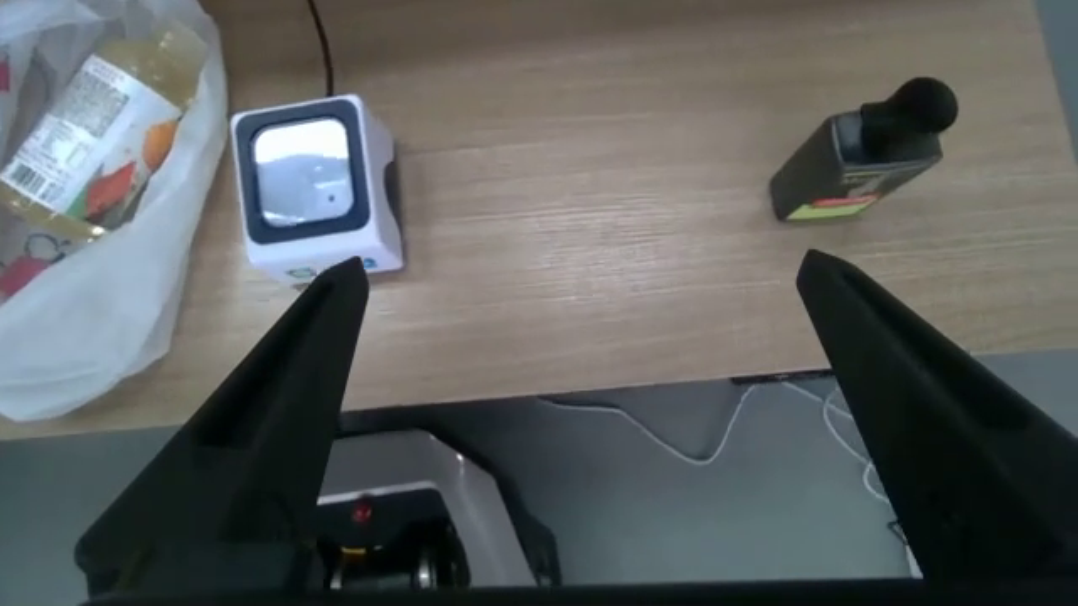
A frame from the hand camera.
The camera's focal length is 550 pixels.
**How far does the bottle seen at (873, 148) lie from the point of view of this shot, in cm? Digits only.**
30.8

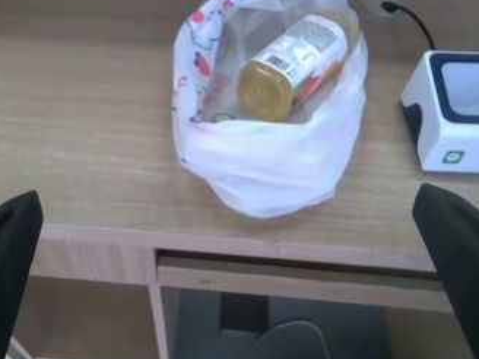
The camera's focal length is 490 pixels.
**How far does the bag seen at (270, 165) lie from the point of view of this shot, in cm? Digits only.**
41.5

